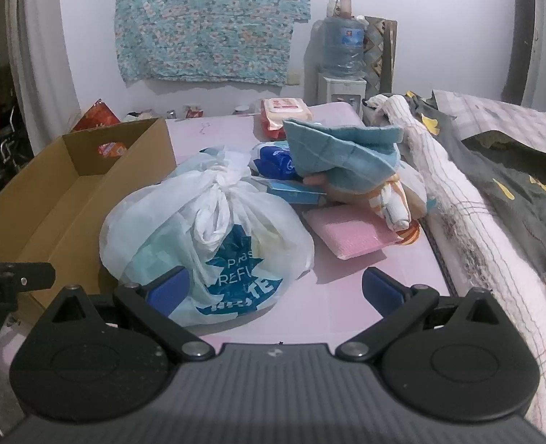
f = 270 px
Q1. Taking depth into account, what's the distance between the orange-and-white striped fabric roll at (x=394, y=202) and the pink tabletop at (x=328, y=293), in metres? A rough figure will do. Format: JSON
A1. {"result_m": 0.13}

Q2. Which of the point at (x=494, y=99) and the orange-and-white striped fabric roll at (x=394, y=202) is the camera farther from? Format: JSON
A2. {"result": "point at (x=494, y=99)"}

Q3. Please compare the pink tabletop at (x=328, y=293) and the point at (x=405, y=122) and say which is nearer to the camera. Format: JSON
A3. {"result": "pink tabletop at (x=328, y=293)"}

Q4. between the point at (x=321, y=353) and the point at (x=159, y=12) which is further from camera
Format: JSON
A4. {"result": "point at (x=159, y=12)"}

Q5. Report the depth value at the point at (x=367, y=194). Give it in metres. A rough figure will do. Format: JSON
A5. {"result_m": 0.31}

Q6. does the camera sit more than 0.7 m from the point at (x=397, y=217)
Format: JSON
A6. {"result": false}

